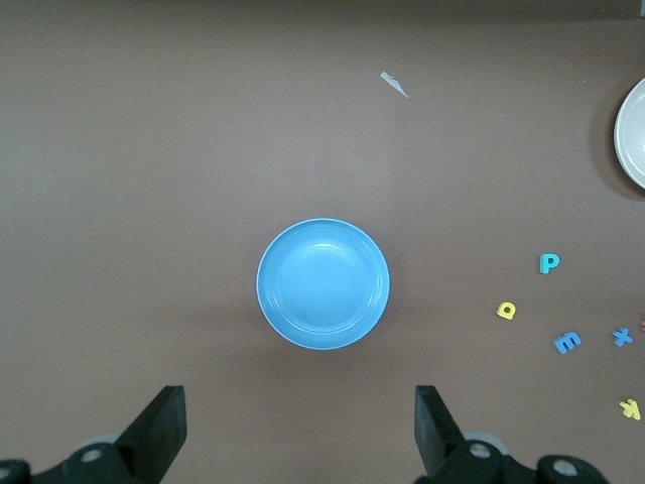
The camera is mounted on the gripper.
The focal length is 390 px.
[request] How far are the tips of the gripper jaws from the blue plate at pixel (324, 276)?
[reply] 17.0 in.
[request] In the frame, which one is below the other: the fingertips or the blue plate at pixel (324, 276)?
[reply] The fingertips.
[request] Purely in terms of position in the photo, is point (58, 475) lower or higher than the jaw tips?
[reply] Lower.
